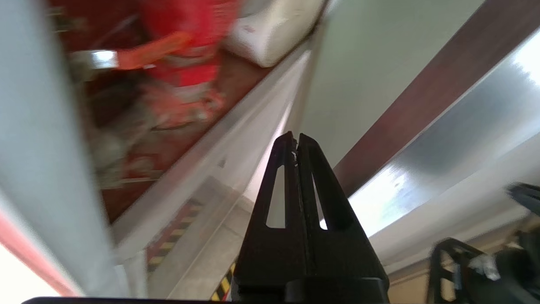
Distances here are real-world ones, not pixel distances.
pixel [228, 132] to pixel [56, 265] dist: 25.6 cm
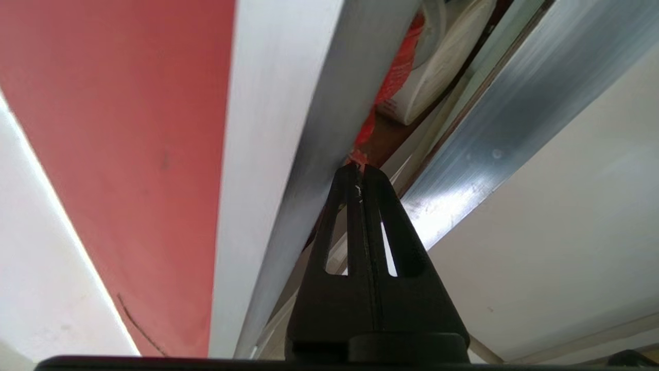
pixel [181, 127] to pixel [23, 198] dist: 20.9 cm
